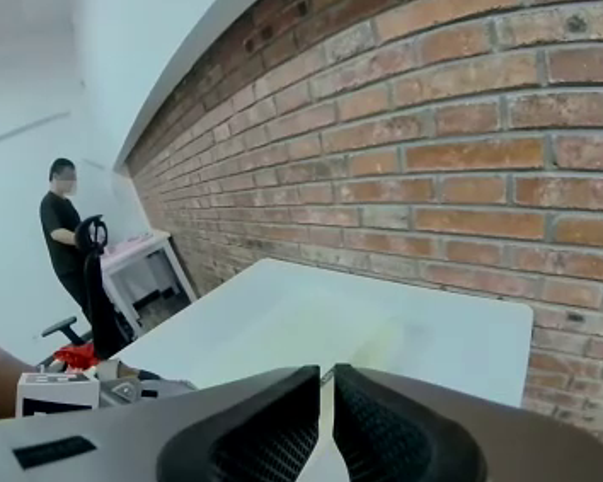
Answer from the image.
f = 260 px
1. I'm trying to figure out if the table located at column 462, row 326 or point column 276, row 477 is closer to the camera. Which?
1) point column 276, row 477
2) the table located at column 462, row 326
1
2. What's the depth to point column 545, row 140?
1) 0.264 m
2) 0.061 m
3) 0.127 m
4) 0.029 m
1
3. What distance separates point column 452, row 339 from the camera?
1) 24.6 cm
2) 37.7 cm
2
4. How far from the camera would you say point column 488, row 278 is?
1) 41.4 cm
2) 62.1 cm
1
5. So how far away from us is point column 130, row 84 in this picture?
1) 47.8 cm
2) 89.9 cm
2
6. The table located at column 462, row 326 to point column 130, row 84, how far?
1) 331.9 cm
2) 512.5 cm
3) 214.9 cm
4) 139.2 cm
4
